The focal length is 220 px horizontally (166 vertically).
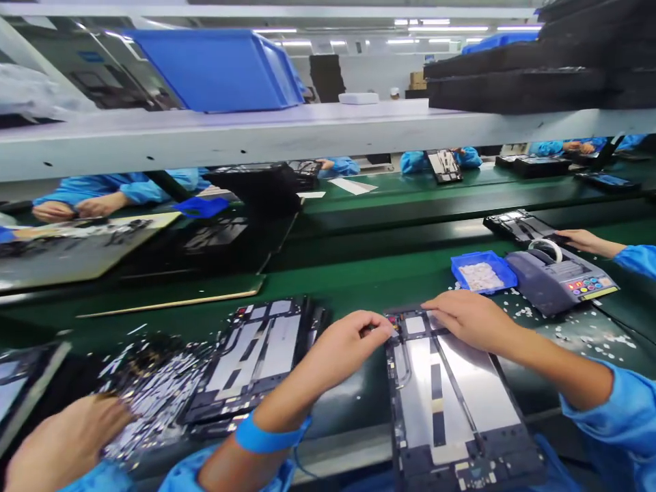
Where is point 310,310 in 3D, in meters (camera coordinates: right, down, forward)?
(-0.034, 0.185, 0.527)

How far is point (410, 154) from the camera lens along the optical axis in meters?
1.119

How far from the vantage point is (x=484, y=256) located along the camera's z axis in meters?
0.483

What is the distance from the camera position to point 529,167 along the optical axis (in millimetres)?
845

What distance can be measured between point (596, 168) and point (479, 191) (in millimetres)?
672

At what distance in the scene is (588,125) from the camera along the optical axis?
0.676ft

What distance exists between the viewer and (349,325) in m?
0.289

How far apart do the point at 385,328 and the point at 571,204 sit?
122.6cm

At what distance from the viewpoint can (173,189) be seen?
1.184 meters

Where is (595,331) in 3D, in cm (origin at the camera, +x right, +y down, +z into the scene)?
(53.0, 24.1, 28.2)

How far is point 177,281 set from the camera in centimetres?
118.1

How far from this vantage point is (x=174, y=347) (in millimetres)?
622

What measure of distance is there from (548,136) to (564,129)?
25 millimetres

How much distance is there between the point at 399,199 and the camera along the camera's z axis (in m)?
1.103

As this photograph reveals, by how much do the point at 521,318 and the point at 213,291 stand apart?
3.721ft

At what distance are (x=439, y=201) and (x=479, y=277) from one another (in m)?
0.709

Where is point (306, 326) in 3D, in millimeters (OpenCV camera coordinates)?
(-40, 217, 499)
